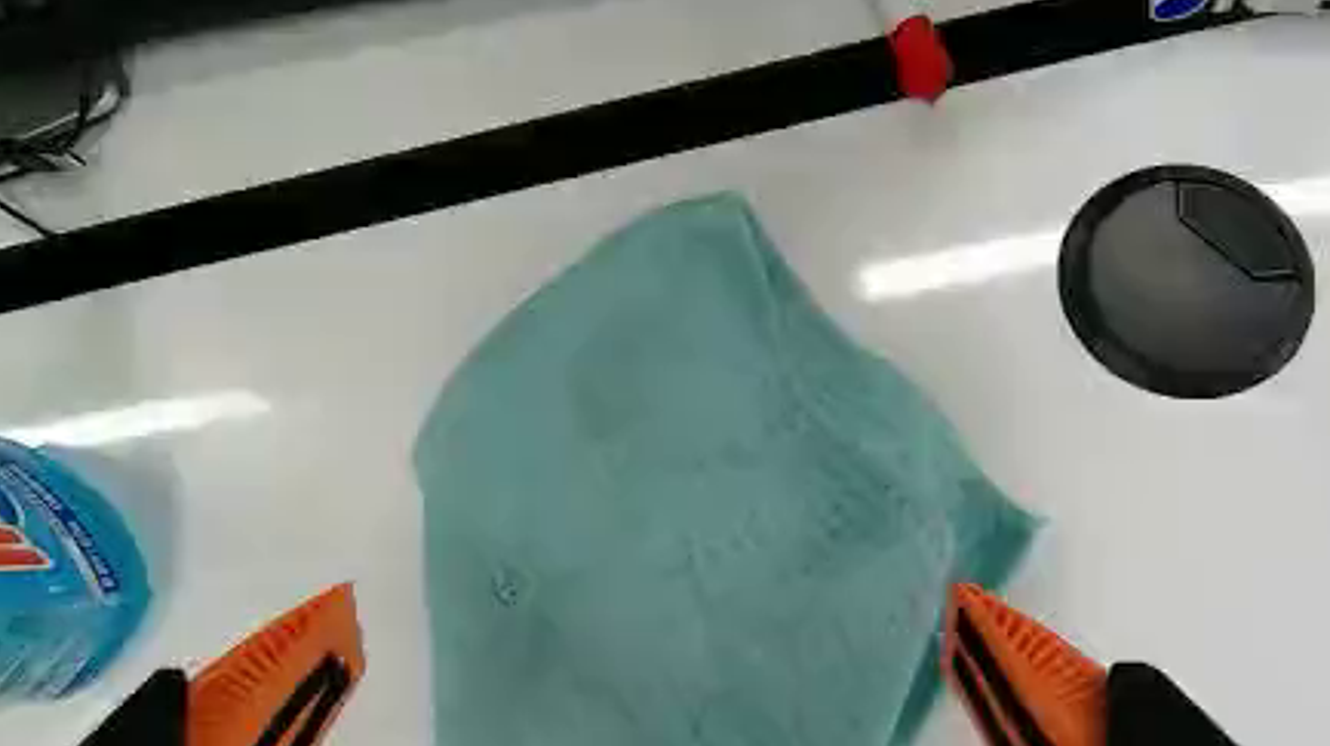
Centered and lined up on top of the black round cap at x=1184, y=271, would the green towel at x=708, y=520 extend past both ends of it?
yes

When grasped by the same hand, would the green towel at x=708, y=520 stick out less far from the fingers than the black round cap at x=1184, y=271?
no

